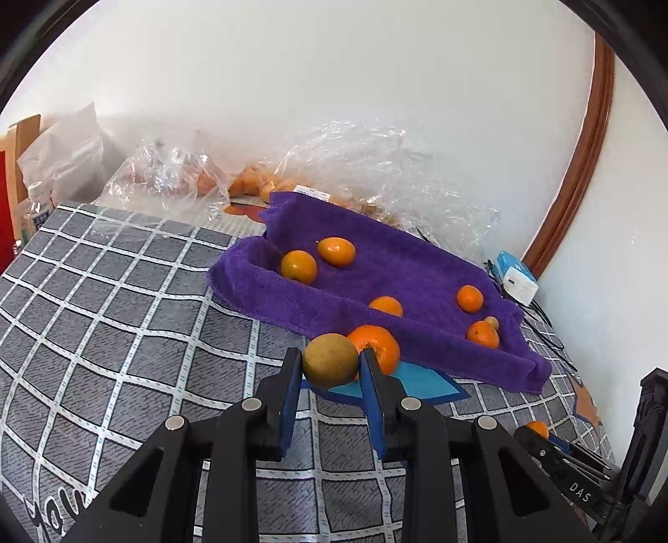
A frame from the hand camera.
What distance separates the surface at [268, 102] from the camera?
It's 35.8cm away.
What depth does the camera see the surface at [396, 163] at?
41.2cm or so.
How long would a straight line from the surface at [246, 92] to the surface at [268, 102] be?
Around 4.8cm.
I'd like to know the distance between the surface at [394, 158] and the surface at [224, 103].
They're about 33.0cm apart.
